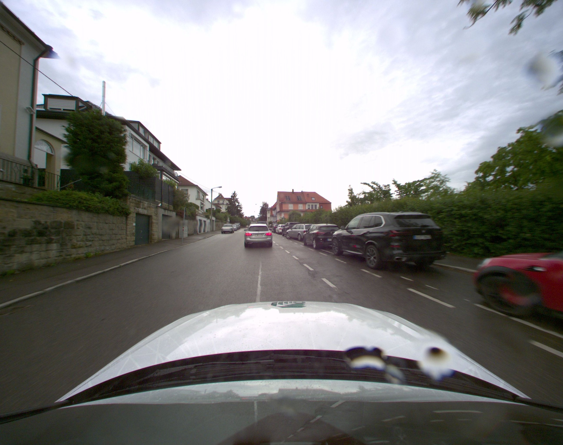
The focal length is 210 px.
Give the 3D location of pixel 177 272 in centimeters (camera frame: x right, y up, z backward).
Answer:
(-345, -162, -673)

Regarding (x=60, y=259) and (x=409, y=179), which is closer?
(x=60, y=259)

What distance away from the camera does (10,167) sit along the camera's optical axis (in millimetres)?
10891

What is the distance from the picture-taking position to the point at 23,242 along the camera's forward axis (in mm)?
6997

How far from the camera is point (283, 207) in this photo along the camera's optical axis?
70.5 m

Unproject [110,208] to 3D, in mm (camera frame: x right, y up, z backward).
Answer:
(-9180, 644, -11030)

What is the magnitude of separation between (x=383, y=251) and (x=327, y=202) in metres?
68.8

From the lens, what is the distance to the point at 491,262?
11.4 ft

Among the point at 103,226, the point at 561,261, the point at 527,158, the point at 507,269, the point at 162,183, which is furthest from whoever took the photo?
the point at 162,183

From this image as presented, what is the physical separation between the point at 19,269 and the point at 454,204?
15.1 meters

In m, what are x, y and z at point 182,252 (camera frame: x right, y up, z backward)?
(-5.61, -1.66, -11.45)

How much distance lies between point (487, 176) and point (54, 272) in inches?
1040

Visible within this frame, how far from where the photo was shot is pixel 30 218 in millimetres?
7236

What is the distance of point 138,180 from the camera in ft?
55.9

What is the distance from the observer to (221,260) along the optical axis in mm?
8355

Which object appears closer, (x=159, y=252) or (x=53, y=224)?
(x=53, y=224)

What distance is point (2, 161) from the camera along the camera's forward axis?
1055 cm

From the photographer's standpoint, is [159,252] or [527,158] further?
[527,158]

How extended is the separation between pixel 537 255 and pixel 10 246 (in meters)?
12.7

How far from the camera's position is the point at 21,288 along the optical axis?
5.23 meters

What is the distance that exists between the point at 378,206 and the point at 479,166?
11372 mm

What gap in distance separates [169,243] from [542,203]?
1931 cm

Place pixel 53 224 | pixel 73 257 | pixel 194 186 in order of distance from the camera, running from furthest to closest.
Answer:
pixel 194 186 > pixel 73 257 > pixel 53 224
